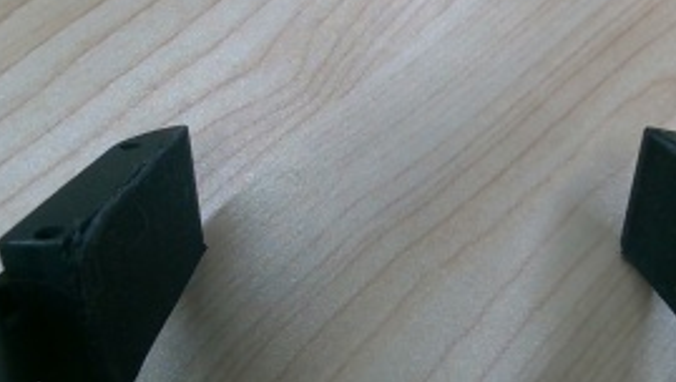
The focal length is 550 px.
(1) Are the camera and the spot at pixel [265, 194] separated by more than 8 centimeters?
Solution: Yes
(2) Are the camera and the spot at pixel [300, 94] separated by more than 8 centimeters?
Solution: Yes
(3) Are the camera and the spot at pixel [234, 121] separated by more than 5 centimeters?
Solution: Yes
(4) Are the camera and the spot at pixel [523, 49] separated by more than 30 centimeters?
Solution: No
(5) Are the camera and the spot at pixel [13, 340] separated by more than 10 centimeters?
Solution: No
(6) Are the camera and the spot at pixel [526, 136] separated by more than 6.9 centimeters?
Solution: Yes
